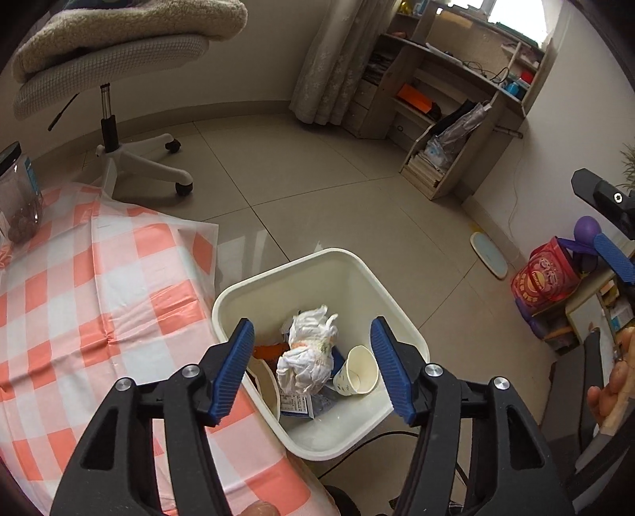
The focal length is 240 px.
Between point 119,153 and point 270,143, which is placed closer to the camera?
point 119,153

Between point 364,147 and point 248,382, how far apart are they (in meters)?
1.366

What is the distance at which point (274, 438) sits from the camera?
19.2 cm

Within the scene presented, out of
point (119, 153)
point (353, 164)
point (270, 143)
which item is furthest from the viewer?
point (353, 164)

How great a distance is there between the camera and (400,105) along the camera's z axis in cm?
121.3

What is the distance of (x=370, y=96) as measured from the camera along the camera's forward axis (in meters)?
1.134

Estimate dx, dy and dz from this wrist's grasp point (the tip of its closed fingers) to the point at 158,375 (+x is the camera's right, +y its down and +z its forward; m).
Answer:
(-0.154, 0.078, 0.060)

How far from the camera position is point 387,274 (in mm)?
732

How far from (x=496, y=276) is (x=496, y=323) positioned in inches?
11.37

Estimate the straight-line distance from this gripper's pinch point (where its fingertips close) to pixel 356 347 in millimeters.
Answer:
286

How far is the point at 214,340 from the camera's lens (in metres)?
0.233

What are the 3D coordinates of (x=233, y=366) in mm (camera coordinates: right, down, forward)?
(-30, 39, 83)

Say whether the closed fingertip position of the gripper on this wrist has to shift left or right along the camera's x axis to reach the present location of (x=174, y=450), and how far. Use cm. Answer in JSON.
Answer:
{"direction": "left", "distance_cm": 3.4}

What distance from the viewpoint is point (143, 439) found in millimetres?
48

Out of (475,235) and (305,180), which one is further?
(475,235)

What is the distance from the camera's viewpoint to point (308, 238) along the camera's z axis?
0.730 m

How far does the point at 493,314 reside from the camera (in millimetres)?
765

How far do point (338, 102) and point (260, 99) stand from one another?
44.5cm

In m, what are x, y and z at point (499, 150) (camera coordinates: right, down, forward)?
(1.021, -0.617, 0.940)

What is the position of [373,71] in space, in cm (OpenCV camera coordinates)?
(34.5, -108.2, 103.9)

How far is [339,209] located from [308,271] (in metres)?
0.564

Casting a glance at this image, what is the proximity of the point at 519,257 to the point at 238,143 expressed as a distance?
5.132ft

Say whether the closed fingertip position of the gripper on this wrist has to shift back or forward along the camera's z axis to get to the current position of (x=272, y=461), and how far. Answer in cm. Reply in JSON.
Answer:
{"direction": "forward", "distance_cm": 4.3}

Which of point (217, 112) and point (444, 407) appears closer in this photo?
point (444, 407)

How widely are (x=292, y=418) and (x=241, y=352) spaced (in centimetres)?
40.0

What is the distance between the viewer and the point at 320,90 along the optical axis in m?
1.025

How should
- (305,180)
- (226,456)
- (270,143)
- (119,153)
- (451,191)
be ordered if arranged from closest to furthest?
(226,456), (119,153), (305,180), (270,143), (451,191)
